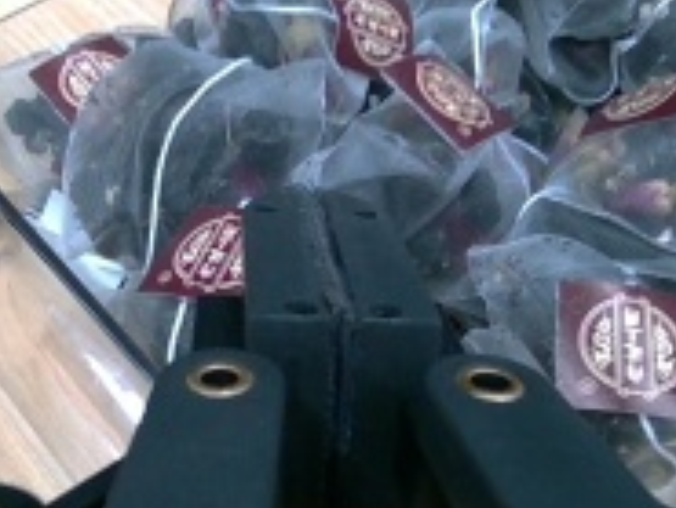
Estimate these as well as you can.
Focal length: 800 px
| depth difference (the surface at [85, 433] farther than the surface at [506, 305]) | 74mm |
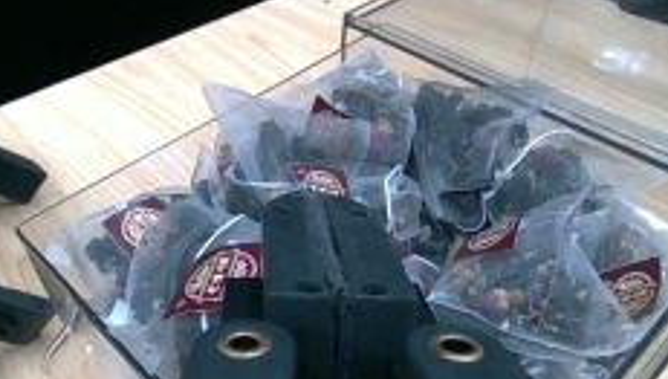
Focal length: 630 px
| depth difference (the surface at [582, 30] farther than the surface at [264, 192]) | 205mm |
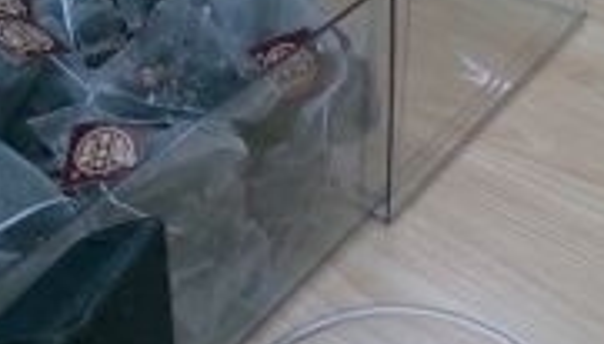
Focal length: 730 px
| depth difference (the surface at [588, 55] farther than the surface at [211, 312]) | 138mm |
